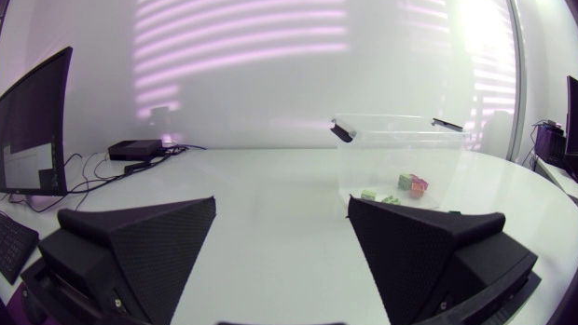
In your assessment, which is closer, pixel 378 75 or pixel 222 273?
pixel 222 273

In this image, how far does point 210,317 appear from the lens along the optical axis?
0.193 metres

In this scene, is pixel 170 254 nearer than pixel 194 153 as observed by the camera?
Yes

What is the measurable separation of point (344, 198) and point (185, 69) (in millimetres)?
738

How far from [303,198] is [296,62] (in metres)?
0.501

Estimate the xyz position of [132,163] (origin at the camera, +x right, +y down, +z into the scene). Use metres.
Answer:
(-0.593, 0.014, 0.647)

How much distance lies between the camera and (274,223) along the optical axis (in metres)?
0.383

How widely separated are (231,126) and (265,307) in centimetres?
68.4

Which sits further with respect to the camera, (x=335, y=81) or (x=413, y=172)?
(x=335, y=81)

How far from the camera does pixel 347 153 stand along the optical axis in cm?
38.0

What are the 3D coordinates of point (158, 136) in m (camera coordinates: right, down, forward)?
(-0.572, -0.107, 0.801)

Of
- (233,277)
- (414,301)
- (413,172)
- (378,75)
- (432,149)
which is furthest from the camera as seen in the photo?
(378,75)

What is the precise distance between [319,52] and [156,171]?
70.3 cm

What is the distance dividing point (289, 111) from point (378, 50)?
0.431 m

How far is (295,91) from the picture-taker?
744 mm

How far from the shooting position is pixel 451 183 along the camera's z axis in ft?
1.598

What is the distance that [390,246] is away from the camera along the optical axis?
6.7cm

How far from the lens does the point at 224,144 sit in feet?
2.677

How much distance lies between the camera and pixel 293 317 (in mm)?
204

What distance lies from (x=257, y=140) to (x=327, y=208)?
1.526 ft

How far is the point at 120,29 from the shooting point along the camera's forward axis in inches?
23.79

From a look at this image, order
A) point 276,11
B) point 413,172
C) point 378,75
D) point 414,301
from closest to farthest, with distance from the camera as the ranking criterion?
point 414,301, point 413,172, point 276,11, point 378,75

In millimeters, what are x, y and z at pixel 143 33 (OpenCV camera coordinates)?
(-636, -551, 629)
